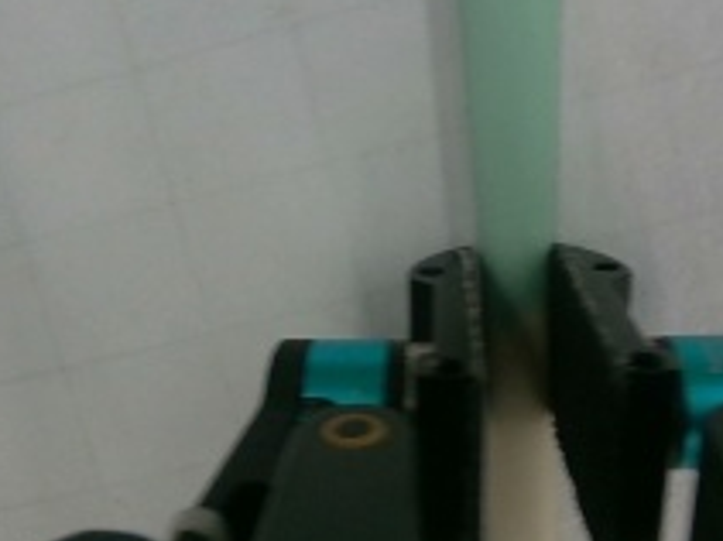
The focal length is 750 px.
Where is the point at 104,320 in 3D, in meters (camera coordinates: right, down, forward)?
(-0.038, 0.007, 0.114)

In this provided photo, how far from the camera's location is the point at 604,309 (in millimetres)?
75

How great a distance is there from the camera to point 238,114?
4.23 inches

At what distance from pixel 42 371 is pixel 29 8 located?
0.052 meters

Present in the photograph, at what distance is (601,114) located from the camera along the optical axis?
0.330 feet

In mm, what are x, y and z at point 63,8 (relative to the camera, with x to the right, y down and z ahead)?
(-41, -37, 109)

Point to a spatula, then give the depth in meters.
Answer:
(515, 80), 0.096 meters

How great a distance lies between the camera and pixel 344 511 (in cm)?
5.6

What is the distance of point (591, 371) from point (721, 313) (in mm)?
40

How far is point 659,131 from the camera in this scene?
0.100 m

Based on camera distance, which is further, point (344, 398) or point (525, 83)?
point (525, 83)

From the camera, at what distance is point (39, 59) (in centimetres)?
11.0

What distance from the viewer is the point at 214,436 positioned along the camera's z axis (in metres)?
0.115

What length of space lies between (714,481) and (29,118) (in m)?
0.101

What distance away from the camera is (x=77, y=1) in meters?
0.108
